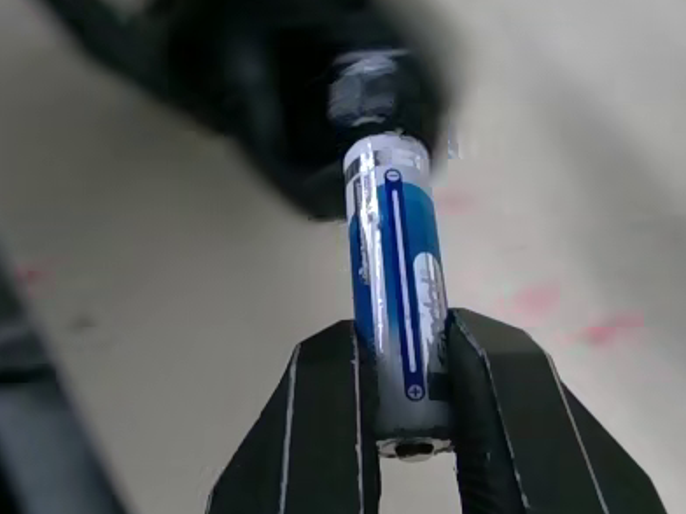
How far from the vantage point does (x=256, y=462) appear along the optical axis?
0.065 meters

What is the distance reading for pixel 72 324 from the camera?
21.0 cm

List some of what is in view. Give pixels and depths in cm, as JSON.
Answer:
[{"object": "battery", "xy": [394, 271], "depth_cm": 9.8}]

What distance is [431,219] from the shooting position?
111 millimetres

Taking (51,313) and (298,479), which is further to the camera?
(51,313)

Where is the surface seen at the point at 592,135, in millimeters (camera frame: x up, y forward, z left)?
(34, 191, -69)

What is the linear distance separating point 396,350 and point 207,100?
132 mm

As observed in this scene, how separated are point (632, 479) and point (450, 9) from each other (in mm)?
175

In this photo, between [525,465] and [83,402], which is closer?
[525,465]

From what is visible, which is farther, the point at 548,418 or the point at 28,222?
the point at 28,222

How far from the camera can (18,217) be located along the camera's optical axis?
0.222 m

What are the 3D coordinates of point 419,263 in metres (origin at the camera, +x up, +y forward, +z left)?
(-0.001, 0.099, -0.011)

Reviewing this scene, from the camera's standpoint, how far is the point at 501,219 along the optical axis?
0.192m

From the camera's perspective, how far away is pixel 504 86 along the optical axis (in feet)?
0.658

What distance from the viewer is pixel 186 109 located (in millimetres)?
207

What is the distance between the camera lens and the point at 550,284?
0.184 metres

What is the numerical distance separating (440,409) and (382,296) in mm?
19

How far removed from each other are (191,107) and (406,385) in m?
0.143
